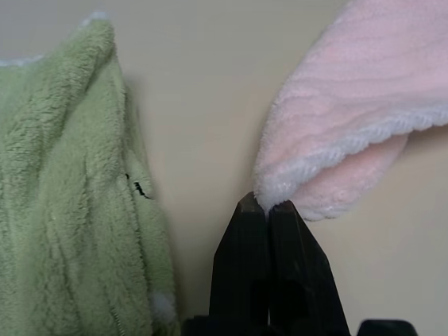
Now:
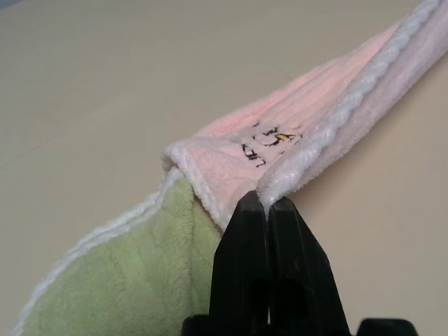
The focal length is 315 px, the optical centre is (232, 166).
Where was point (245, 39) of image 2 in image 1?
out of view
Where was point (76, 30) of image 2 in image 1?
out of view
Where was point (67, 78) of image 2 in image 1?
out of view
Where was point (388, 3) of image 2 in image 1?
out of view
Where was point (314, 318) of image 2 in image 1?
on the gripper
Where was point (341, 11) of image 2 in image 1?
out of view
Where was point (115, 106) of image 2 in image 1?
out of view
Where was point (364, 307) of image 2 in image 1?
hidden
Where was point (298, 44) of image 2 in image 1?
out of view
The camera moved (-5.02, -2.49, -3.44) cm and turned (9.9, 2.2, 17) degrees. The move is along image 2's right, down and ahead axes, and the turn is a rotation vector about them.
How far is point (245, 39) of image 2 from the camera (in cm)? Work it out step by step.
In image 1: out of view, so can't triangulate
Estimated depth ≈ 40.2 cm
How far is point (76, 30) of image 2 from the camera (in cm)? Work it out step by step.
In image 1: out of view, so can't triangulate
Estimated depth ≈ 52.9 cm
